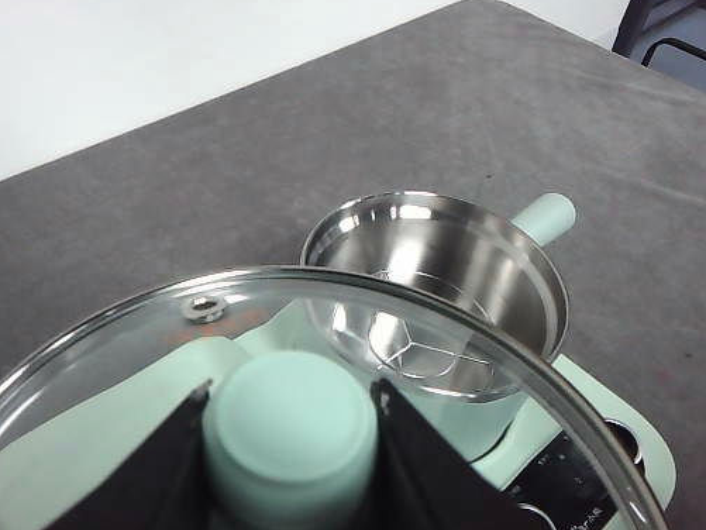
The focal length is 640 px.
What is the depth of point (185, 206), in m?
0.618
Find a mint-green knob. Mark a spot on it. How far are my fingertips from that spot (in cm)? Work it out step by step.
Where the fingertips would meet: at (296, 405), depth ≈ 12.3 cm
Mint-green knob: at (290, 423), depth ≈ 10.7 cm
Forward = object depth - fingertip depth = 10.7 - 12.3 = -1.6 cm
Right of the fingertips ≈ -0.1 cm
Down from the fingertips ≈ -0.1 cm
Distance = √(forward² + right² + down²) = √((-1.6)² + (-0.1)² + (-0.1)²) = 1.6 cm
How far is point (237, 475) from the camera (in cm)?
10.2
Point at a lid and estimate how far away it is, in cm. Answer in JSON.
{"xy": [59, 423], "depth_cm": 16.1}
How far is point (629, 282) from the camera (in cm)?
58.7
